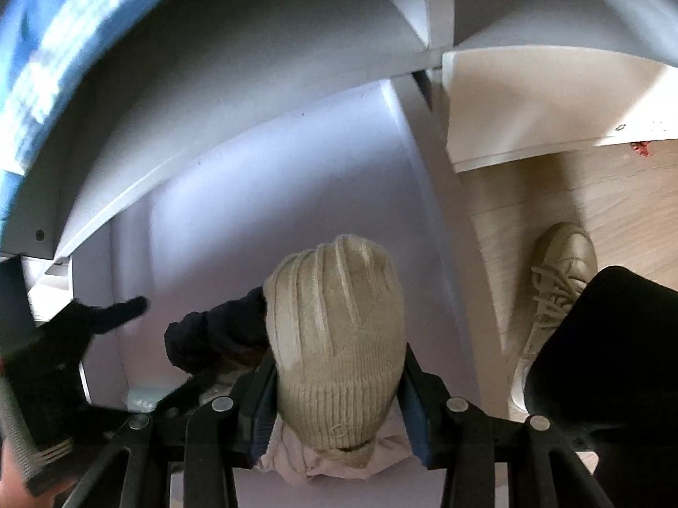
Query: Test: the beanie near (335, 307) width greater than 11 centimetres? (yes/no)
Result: no
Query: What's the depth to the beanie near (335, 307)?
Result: ~3.6 inches
